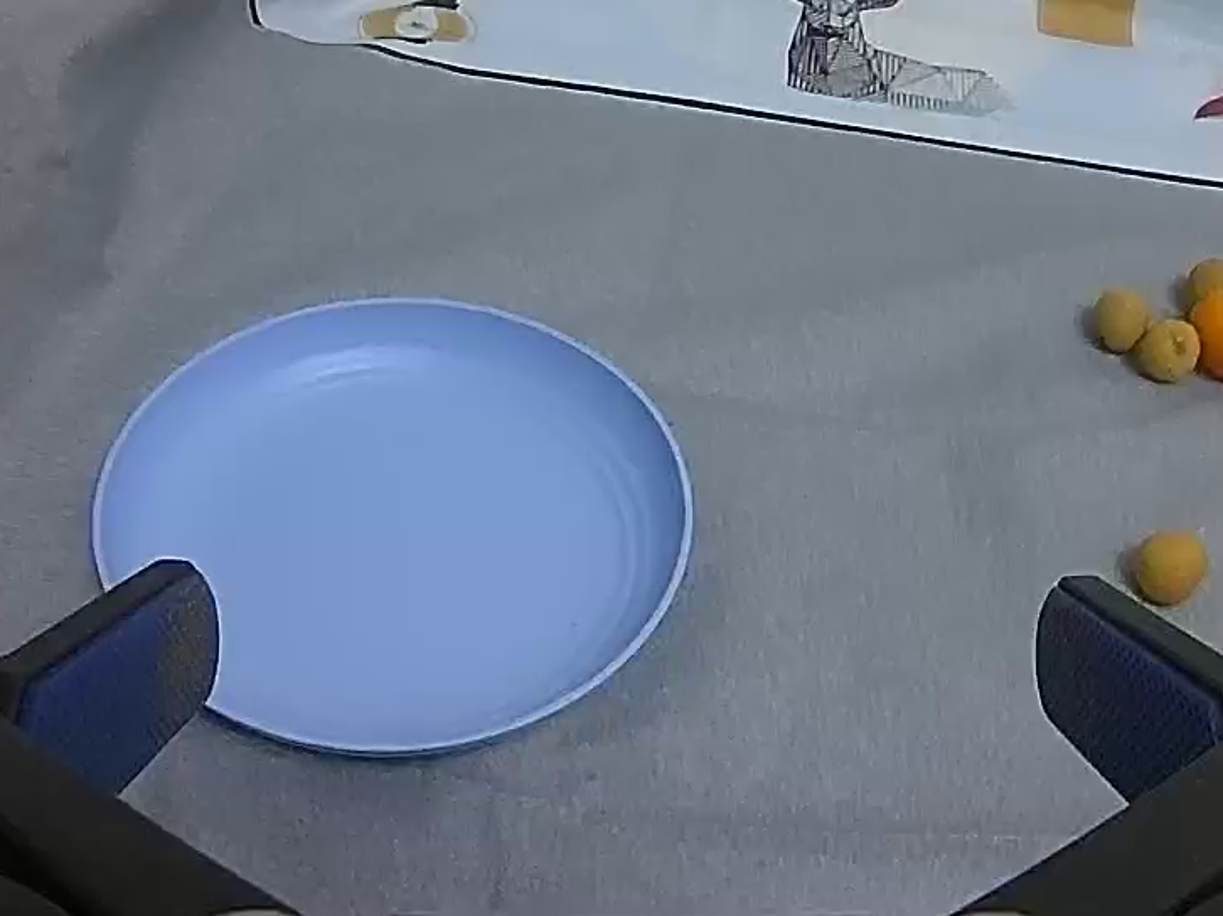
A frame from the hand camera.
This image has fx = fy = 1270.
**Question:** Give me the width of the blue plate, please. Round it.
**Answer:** 19 cm

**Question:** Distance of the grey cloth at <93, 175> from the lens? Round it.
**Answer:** 49 cm

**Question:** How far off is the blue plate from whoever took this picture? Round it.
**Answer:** 41 cm

